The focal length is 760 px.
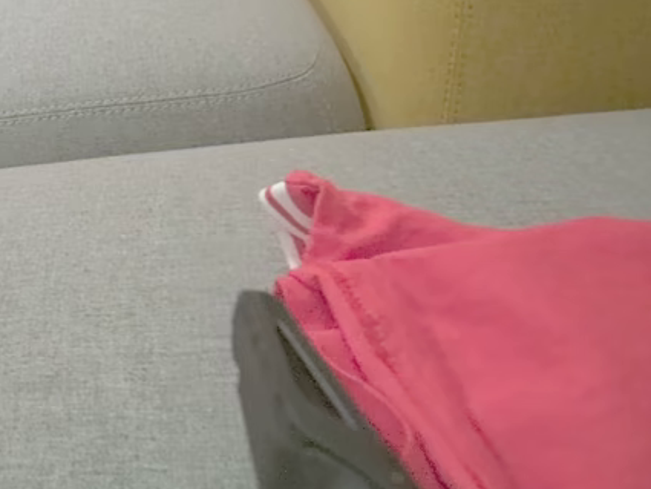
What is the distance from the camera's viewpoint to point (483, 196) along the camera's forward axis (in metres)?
0.33

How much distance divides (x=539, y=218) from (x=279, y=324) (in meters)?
0.23

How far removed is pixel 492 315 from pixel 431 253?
0.03 metres

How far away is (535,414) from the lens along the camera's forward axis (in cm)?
17.7

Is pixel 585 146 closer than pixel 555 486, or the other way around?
pixel 555 486

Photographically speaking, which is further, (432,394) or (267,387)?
(432,394)

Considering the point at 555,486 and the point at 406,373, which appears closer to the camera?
the point at 555,486

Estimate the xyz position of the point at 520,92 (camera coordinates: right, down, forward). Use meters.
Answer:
(0.112, -0.092, 0.522)

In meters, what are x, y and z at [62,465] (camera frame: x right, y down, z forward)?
(-0.069, 0.061, 0.195)

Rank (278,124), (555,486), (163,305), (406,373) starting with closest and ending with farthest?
1. (555,486)
2. (406,373)
3. (163,305)
4. (278,124)

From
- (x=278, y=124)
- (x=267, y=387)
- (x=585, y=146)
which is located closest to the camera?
(x=267, y=387)

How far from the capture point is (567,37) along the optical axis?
50.2 centimetres

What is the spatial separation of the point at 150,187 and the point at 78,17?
321 mm

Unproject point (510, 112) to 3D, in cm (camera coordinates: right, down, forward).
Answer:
(10.8, -8.1, 52.8)

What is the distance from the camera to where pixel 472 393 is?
0.18m

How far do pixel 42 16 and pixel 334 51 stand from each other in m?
0.24

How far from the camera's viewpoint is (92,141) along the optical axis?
522 millimetres

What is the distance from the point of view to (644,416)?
0.584ft

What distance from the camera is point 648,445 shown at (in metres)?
0.17

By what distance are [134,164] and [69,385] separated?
170mm

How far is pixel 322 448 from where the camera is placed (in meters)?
0.08

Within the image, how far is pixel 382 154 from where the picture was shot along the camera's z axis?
1.238 feet

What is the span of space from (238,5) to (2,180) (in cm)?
34.0
